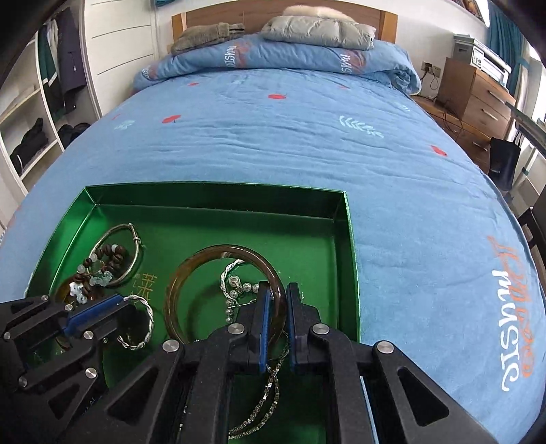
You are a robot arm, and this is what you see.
what is distance of point column 140, row 281 to the camera
No need to be exact.
About 14 cm
what is distance of point column 340, row 172 to the camera
No need to be exact.
About 24 cm
what is distance of point column 143, row 114 to the camera
No need to be exact.
About 43 cm
what is distance of point column 427, row 249 to the camera
No need to be exact.
About 17 cm
